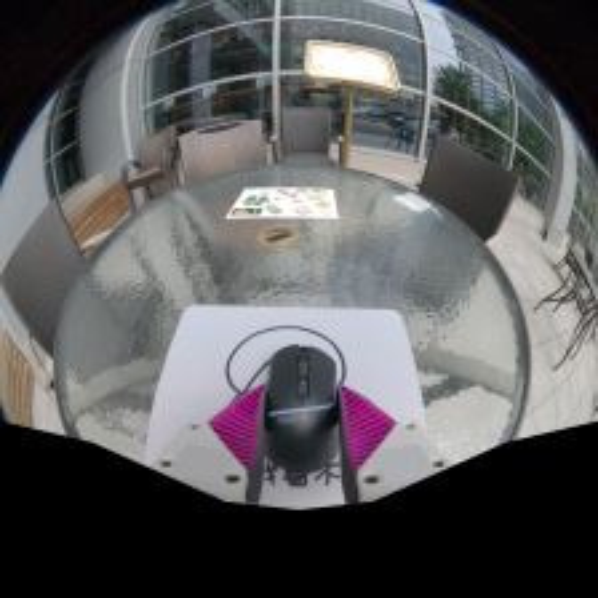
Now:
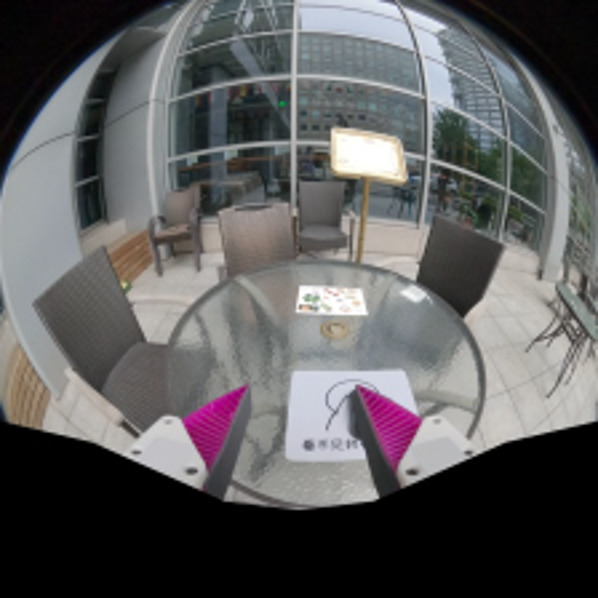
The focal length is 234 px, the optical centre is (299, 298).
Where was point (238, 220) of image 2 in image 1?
[200, 142]
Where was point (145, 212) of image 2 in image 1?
[120, 161]
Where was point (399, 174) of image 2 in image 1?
[389, 83]
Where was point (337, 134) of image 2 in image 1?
[314, 46]
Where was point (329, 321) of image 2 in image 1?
[274, 227]
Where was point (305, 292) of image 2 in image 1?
[249, 195]
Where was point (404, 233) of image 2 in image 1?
[402, 166]
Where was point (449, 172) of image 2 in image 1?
[451, 115]
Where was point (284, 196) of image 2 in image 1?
[267, 127]
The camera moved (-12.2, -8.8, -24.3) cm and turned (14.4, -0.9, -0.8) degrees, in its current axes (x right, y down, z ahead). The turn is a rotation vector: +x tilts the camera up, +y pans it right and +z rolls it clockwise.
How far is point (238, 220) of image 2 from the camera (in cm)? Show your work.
Same point in image 1: (200, 142)
Lens distortion: too large to triangulate
Estimated depth ≈ 142.8 cm
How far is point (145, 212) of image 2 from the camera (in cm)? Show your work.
Same point in image 1: (120, 161)
Lens distortion: too large to triangulate
Estimated depth ≈ 249.4 cm
